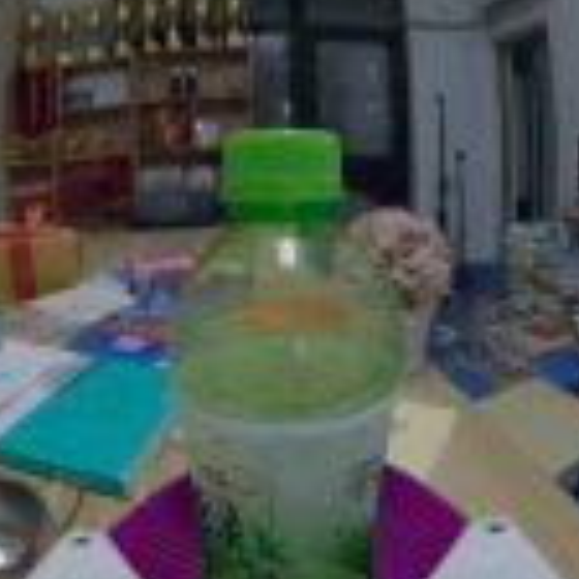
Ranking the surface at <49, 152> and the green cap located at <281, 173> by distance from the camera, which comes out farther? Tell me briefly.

It would be the surface at <49, 152>.

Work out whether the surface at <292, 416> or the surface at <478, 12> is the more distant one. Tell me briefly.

The surface at <478, 12>, by depth.

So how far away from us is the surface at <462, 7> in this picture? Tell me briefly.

The depth is 3.17 m.

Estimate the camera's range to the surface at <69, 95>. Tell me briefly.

Approximately 2.82 m.

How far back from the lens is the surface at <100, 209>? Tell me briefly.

About 2.99 m.

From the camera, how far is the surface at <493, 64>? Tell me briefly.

The surface at <493, 64> sits about 3.34 m away.

